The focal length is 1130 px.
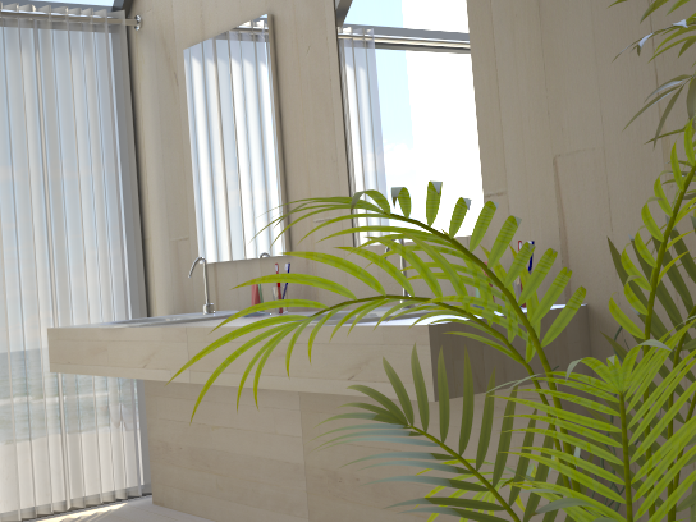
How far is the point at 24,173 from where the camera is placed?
4.63 meters

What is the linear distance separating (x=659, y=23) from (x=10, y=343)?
2.98 m

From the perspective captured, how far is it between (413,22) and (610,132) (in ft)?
2.83

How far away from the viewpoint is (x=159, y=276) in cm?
493

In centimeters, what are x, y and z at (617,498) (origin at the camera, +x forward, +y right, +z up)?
(123, 29, -26)

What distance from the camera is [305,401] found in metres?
3.79

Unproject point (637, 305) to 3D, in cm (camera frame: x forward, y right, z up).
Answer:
(124, 32, -5)

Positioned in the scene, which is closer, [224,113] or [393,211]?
[393,211]

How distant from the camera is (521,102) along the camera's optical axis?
10.0 ft

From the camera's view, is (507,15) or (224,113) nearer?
(507,15)

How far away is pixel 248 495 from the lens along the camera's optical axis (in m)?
4.14

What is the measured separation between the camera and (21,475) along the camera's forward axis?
15.1ft

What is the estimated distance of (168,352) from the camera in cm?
370

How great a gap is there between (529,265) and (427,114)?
0.65m

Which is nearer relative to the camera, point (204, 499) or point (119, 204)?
point (204, 499)

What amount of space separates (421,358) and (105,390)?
8.07 feet

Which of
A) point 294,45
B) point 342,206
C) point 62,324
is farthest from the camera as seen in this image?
point 62,324

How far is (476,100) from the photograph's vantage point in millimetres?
3201

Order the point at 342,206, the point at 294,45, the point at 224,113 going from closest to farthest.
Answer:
the point at 342,206 → the point at 294,45 → the point at 224,113

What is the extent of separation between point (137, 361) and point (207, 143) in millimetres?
991

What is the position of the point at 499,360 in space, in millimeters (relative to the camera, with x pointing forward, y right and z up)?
(2725, 365, -237)

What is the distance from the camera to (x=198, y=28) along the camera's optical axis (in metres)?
4.51

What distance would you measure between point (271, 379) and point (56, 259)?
6.13 feet
